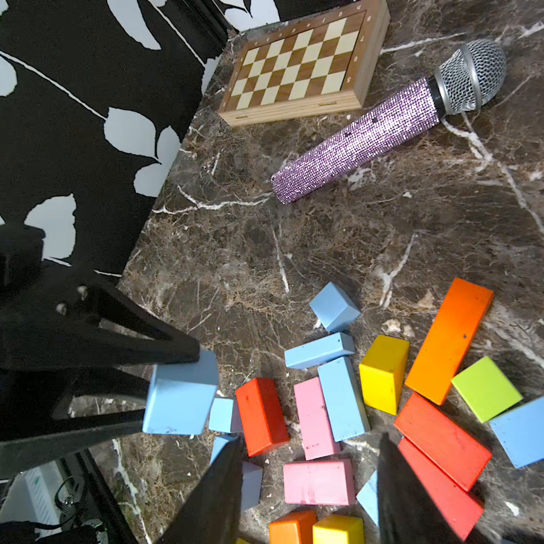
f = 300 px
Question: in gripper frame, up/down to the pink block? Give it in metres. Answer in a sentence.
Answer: Viewed through the wrist-mounted camera, the pink block is displaced vertically from the gripper's boresight by 0.166 metres down.

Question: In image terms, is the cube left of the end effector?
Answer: Yes.

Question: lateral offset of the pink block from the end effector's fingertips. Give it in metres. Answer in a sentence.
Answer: The arm's lateral step to align the jaws with the pink block is 0.009 metres to the right.

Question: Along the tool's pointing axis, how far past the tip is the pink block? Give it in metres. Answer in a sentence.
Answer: The fingertips would come level with the pink block after a forward move of 0.094 metres.

